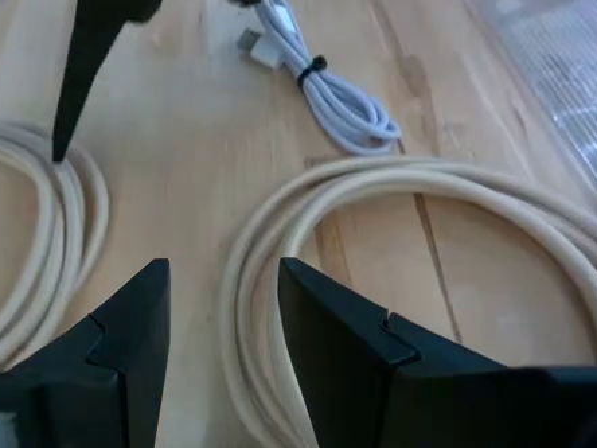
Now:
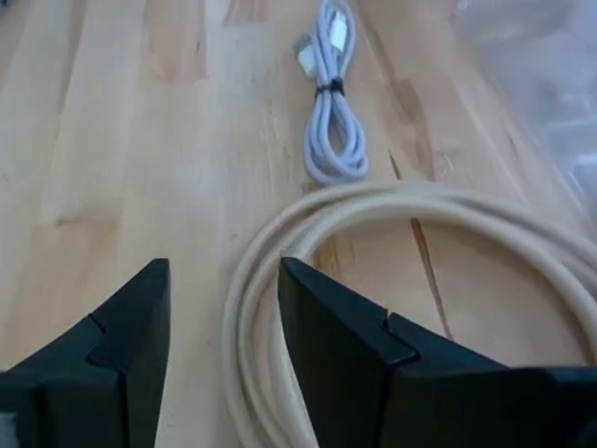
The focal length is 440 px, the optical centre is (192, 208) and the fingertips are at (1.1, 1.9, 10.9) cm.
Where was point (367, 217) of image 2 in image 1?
[369, 192]
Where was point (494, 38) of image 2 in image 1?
[504, 14]
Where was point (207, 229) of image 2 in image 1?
[207, 200]
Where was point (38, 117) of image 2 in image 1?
[35, 88]
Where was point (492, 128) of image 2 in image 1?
[500, 104]
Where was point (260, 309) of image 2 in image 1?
[259, 285]
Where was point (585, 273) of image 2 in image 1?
[589, 245]
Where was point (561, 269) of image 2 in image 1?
[565, 242]
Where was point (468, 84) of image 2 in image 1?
[477, 60]
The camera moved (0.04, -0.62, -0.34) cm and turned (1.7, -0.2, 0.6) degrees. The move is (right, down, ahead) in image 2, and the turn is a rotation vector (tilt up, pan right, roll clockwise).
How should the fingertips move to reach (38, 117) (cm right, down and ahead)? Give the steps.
In image 1: (35, 88)
Lens distortion: small, but there's too little parallax to triangulate reliably
Depth ~ 25.8 cm
Right of the camera = (x - centre x) * depth / focal length = (38 - 192) * 25.8 / 440 = -9.0 cm
Down from the camera = (y - centre y) * depth / focal length = (117 - 208) * 25.8 / 440 = -5.3 cm
From the fingertips = (right, down, depth) - fingertips = (-9.0, -5.3, 25.8) - (1.1, 1.9, 10.9) = (-10.1, -7.2, 14.9) cm
If I closed now, would that point be between the fingertips? no
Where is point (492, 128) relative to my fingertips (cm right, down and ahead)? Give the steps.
In image 1: (500, 104)
Lens distortion: small
Without the rotation = (500, 104) rotated by (-1.7, 0.2, -0.6) degrees = (499, 114)
Shift in y = 114 - 128 = -14 px
Pixels from centre = 114 - 208 = -94 px
Depth = (focal length * move down - pixels from centre * move ahead) / shift = (440 * (-0.62) - (-94) * (-0.34)) / (-14) = (-272.8 - 31.96) / (-14) = -304.76 / (-14) = 21.8 cm
Right of the camera ~ 15.1 cm
Down from the camera ~ -4.0 cm
From the fingertips = (right, down, depth) - fingertips = (15.1, -4.0, 21.8) - (1.1, 1.9, 10.9) = (14.0, -5.9, 10.9) cm
If I closed now, would that point be between the fingertips? no
